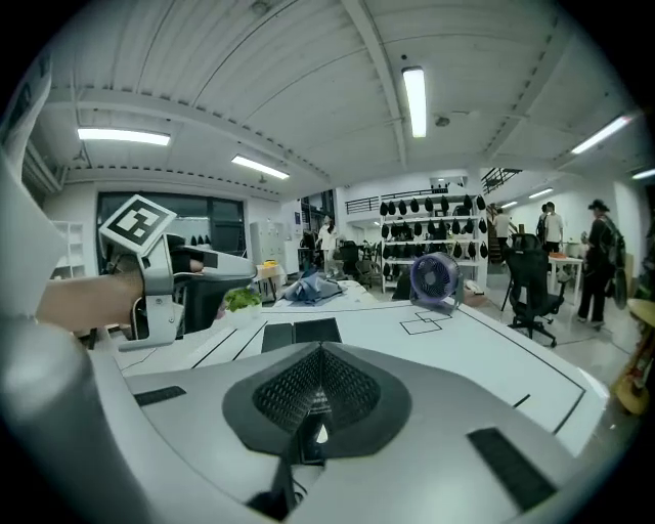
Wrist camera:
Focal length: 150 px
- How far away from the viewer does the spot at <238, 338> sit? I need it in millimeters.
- 381 mm
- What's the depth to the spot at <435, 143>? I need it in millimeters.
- 2159 mm
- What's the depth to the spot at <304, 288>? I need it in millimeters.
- 1044 mm
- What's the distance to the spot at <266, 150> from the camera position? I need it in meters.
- 2.156 m
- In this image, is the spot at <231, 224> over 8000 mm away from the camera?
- Nope
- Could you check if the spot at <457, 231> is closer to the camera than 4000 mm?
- Yep
